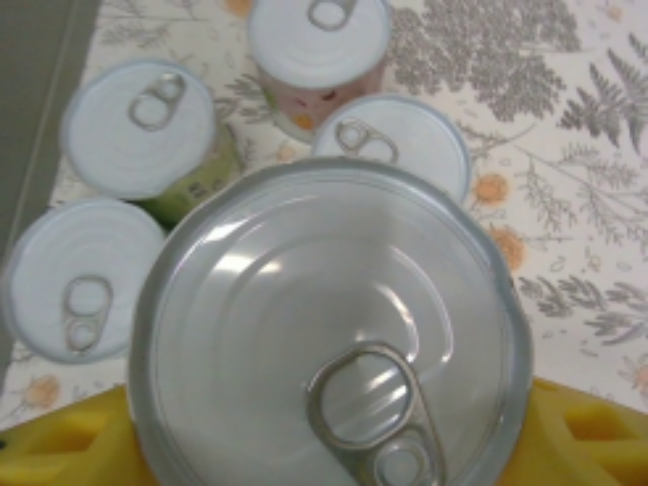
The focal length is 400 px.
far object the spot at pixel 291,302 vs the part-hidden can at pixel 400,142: part-hidden can at pixel 400,142
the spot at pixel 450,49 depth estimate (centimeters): 26.7
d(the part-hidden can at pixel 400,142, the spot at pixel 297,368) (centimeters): 13.8
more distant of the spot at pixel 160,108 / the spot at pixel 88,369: spot at pixel 88,369
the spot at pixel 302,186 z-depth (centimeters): 7.8
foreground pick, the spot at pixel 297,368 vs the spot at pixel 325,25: spot at pixel 297,368
